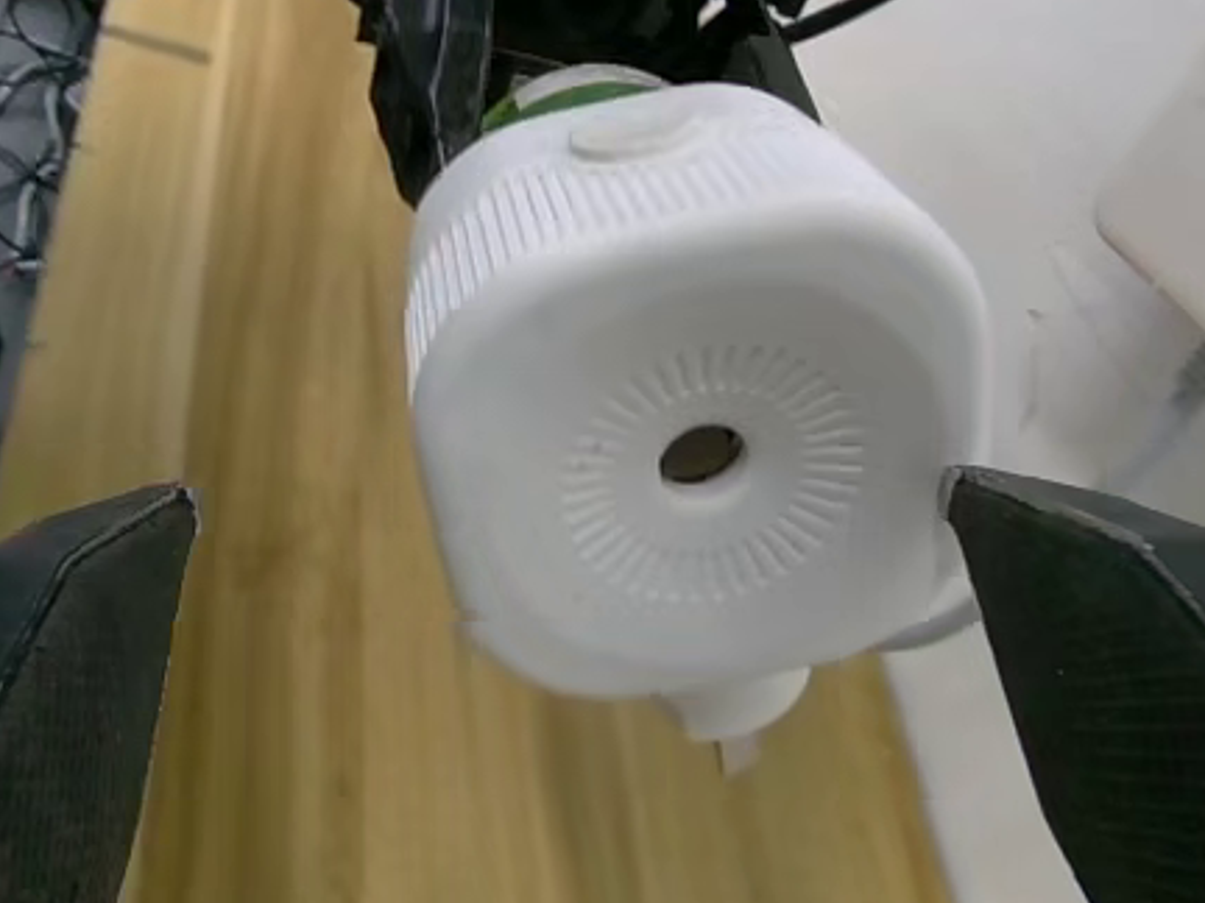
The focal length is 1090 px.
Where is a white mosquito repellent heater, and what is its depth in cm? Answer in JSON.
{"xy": [701, 349], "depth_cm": 10.9}
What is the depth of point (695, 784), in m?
0.328
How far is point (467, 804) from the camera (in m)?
0.307
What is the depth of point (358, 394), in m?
0.382
